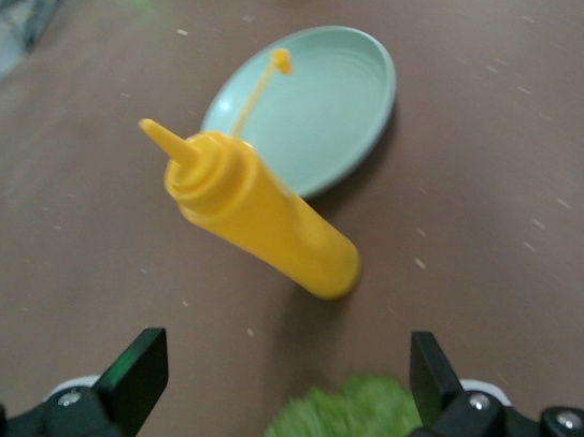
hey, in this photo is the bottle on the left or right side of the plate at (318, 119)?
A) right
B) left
B)
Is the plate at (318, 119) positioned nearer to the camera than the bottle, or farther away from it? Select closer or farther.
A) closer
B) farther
B)
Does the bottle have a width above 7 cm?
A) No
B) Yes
A)
